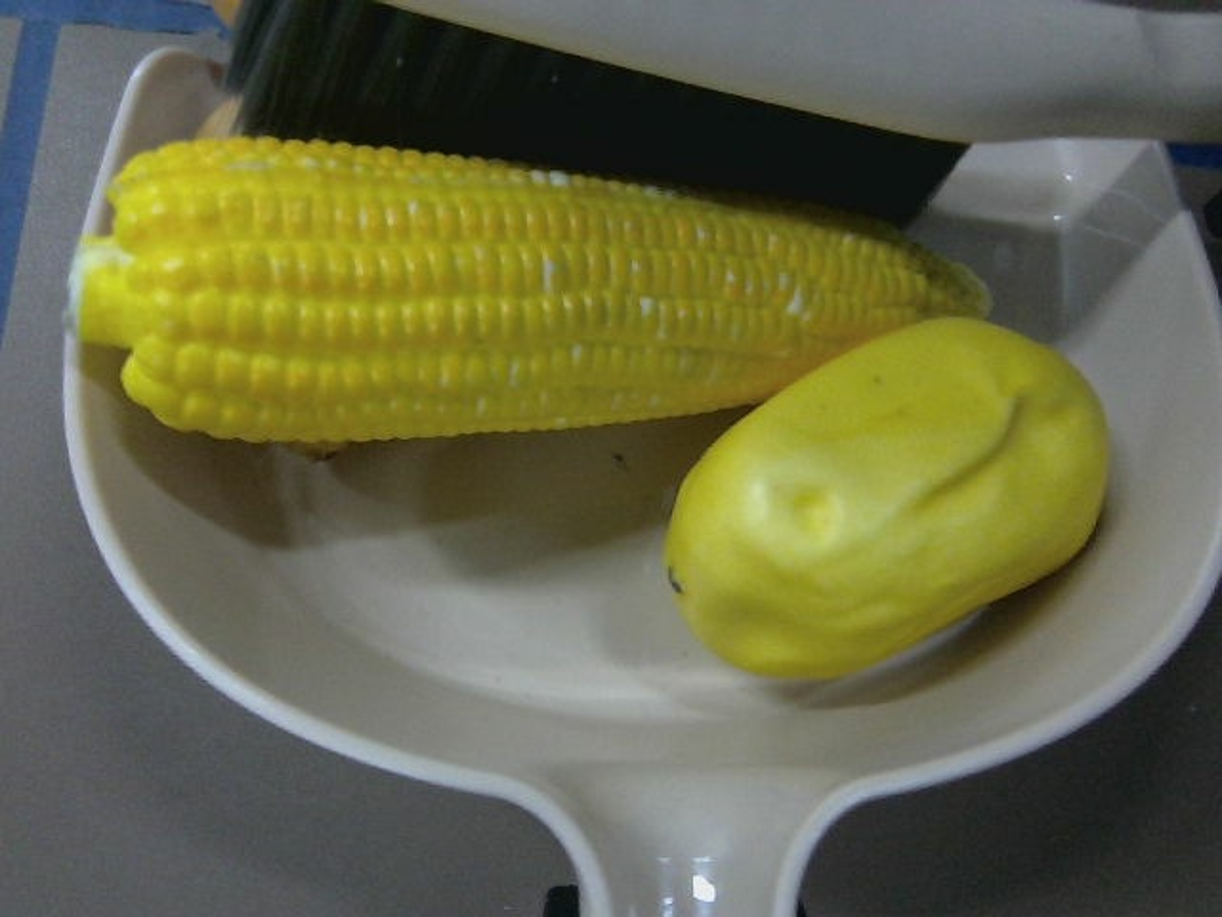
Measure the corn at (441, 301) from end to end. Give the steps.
Physical size ≈ 14.6 cm
Edge pixels: (73, 277), (883, 331)
Size in the image = √((883 - 73)² + (331 - 277)²) = 812 px
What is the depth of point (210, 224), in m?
0.138
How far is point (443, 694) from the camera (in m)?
0.185
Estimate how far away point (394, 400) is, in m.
0.149
